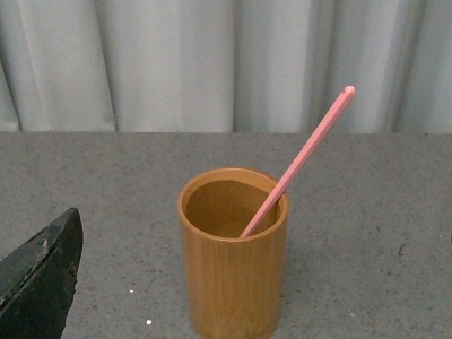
### Is the holder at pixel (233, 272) higher or lower than the gripper's aim point in the wrist camera, and by what distance in centimeters? Return JSON. Count up as positive.
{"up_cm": -18.2}

### How much farther forward along the approach axis is the holder than the fingertips in centimeters? Return JSON.
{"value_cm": 14.4}

### In which direction and by how much should the end effector translate sideways to align with the single salmon-pink chopstick in centimeters? Return JSON. Positive means right.
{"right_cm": 4.7}

### How far must the jaws travel forward to reach the level of the single salmon-pink chopstick in centimeters? Return JSON.
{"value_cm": 18.5}

